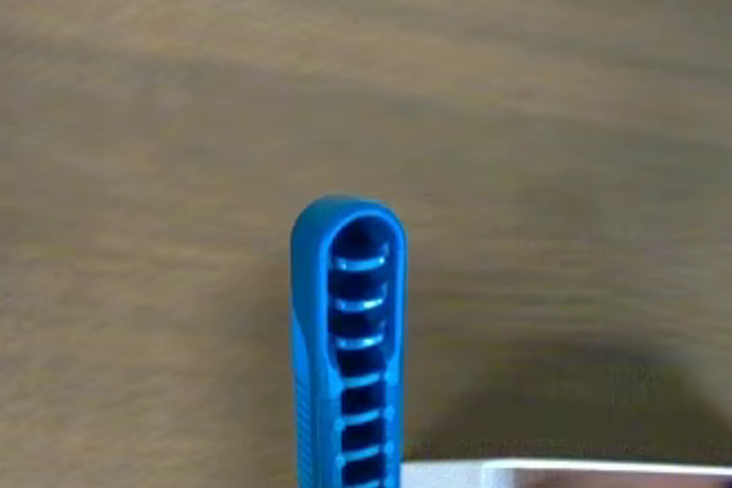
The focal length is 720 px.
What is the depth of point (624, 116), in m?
0.34
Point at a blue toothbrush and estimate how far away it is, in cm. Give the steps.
Location: (347, 238)
Opposite edges: (298, 468), (398, 468)
Size in the image = 398 - 298 = 100 px
True size ≈ 1.2 cm
Depth = focal length · true size / size in the image = 720 · 1.2 / 100 = 8.6 cm
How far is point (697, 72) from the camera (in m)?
0.36
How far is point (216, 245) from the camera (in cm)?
28.4
